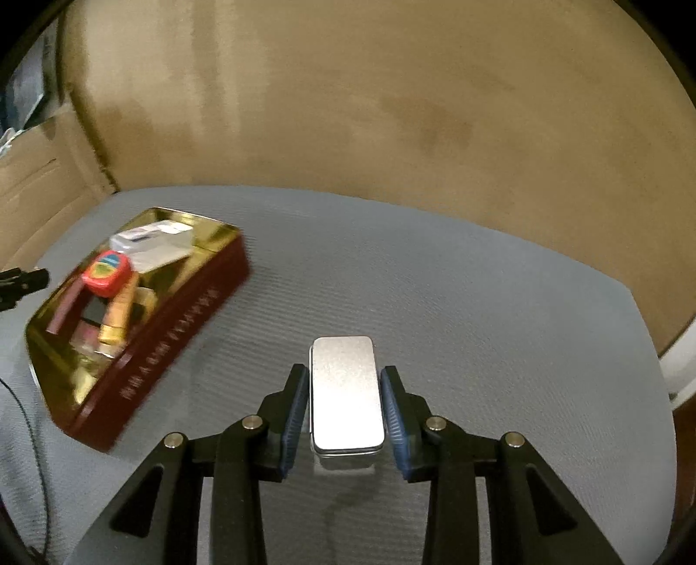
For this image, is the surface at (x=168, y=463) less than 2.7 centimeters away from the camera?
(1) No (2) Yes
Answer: 1
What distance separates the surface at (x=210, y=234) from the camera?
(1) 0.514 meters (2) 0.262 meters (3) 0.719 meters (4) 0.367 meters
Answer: 2
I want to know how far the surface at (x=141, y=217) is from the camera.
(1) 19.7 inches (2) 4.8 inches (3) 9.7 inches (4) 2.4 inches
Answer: 3
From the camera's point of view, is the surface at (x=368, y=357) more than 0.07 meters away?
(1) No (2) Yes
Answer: 2
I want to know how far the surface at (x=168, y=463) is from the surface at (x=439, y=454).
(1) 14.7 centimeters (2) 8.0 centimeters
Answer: 2
